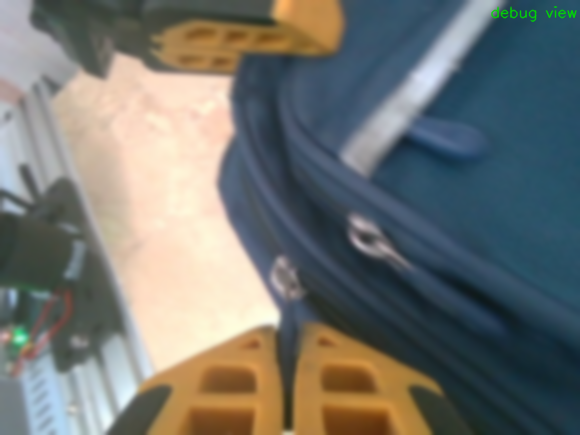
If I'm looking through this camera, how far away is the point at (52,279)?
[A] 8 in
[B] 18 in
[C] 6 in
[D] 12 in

[D]

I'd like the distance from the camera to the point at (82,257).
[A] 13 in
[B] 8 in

[A]

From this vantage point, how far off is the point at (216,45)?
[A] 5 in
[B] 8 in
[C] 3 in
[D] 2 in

[A]

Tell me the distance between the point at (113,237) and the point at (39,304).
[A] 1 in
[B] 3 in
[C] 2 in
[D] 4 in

[D]

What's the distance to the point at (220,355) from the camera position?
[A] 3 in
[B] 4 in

[A]

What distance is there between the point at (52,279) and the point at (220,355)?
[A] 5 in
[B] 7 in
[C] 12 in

[C]

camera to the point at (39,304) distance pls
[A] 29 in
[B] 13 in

[B]

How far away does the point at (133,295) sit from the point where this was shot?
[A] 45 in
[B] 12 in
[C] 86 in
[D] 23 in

[B]

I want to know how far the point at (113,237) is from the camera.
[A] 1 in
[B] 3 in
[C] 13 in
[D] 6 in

[C]

